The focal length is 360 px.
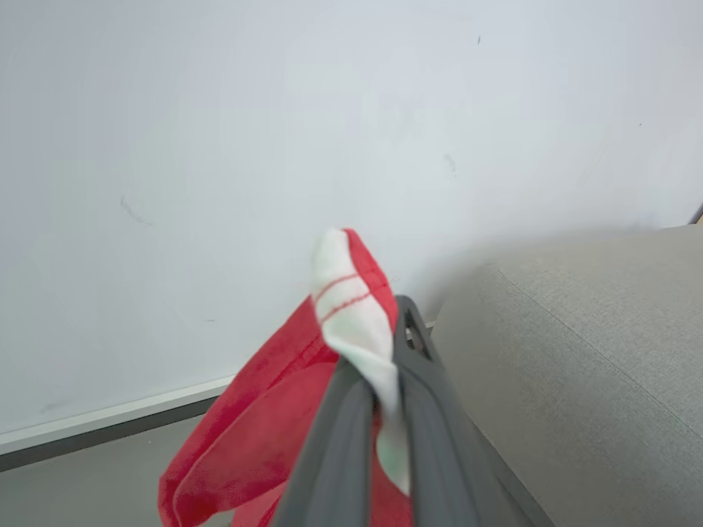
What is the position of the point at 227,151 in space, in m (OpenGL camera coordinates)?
(-0.134, 0.122, -0.406)

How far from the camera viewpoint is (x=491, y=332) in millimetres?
509

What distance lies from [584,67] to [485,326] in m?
0.472

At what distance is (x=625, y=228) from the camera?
1.027m

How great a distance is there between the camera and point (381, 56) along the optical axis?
42.5 centimetres

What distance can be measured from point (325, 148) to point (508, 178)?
0.379m

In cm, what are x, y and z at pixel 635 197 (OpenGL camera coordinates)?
(79.2, 18.5, -93.4)

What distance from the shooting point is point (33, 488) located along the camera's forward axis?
0.468 metres

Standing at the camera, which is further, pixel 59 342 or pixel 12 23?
pixel 59 342

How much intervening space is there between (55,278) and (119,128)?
0.585 feet

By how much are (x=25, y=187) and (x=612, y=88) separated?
88.7 centimetres

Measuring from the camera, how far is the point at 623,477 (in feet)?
1.163

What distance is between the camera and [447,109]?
508 mm

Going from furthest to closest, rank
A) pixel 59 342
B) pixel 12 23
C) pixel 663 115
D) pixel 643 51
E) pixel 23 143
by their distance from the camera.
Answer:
1. pixel 663 115
2. pixel 643 51
3. pixel 59 342
4. pixel 23 143
5. pixel 12 23

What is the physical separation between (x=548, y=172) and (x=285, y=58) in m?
0.556

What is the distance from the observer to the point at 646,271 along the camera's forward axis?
52.4 cm

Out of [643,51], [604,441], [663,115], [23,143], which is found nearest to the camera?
[23,143]

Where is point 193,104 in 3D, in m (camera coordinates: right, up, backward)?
(-0.155, 0.157, -0.368)

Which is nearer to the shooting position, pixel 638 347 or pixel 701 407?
pixel 701 407

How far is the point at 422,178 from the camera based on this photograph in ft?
1.818

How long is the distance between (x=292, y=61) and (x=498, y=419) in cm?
53.4

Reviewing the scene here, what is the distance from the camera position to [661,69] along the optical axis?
2.196 feet

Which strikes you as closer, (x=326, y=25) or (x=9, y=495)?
(x=326, y=25)
